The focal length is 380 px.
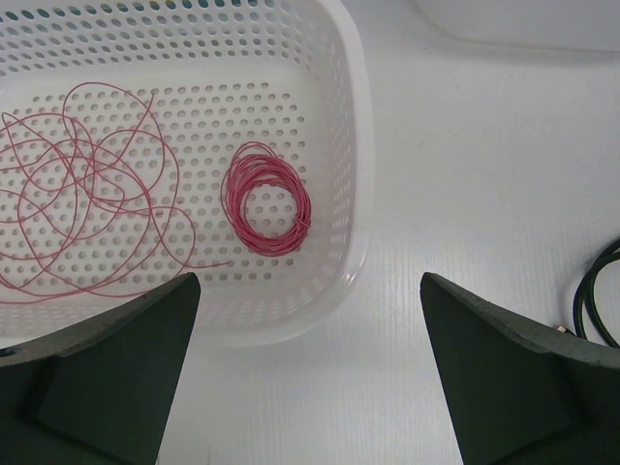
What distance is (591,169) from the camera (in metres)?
0.300

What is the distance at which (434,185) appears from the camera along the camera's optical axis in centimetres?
30.7

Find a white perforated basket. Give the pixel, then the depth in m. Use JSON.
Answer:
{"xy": [355, 174], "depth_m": 0.227}

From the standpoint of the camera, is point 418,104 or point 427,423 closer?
point 427,423

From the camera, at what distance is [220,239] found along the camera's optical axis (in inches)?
12.13

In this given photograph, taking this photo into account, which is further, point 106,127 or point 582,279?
point 106,127

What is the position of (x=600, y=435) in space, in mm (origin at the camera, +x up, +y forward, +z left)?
(-32, 60, -46)

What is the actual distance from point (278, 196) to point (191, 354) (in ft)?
0.475

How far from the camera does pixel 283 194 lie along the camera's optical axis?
1.015 ft

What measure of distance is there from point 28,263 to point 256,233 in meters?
0.197

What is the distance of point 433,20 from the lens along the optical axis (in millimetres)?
313

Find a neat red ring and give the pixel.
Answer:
(266,199)

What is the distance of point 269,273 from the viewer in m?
0.304

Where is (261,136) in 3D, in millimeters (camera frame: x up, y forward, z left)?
(85, 315, 42)

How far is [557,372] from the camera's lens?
0.221ft

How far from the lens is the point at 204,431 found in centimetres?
29.7

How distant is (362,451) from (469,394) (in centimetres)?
21.8

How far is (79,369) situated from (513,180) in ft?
1.041
